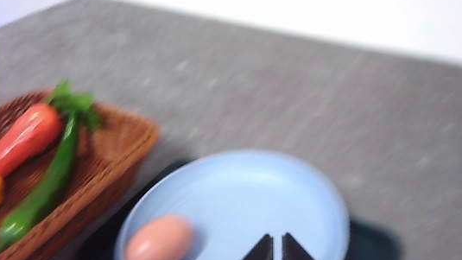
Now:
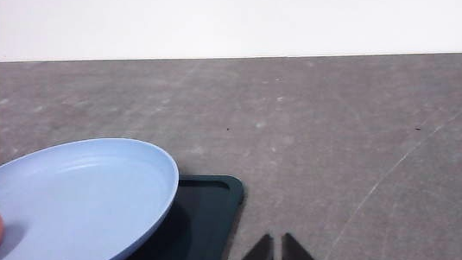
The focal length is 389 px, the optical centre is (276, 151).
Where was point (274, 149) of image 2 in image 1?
[437, 202]
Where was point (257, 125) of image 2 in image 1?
[420, 162]
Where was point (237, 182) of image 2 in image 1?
[397, 238]
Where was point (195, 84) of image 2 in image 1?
[357, 84]
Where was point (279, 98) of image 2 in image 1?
[446, 129]
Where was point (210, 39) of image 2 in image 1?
[380, 30]
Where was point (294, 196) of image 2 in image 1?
out of view
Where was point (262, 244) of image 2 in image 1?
on the gripper
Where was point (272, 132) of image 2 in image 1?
[436, 176]
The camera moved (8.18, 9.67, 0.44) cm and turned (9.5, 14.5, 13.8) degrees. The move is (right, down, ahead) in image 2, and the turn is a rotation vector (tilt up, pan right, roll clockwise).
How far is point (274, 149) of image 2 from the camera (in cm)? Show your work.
Match in image 1: (437, 202)
Lens distortion: small
Corrected for the turn = (437, 202) rotated by (-9.5, -14.5, -13.8) degrees = (349, 236)
Shift in y = 236 - 149 = 87 px
Pixels from centre = 236 - 151 = 85 px
Depth = (focal length · move down - pixels from centre · move ahead) / shift = (389 · 9.67 - 85 · 0.44) / 87 = (3761.63 - 37.4) / 87 = 3724.23 / 87 = 42.8 cm
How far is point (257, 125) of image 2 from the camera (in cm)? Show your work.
Match in image 1: (420, 162)
Lens distortion: small
Corrected for the turn = (420, 162) rotated by (-9.5, -14.5, -13.8) degrees = (323, 203)
Shift in y = 203 - 125 = 78 px
Pixels from centre = 203 - 151 = 52 px
Depth = (focal length · move down - pixels from centre · move ahead) / shift = (389 · 9.67 - 52 · 0.44) / 78 = (3761.63 - 22.88) / 78 = 3738.75 / 78 = 47.9 cm
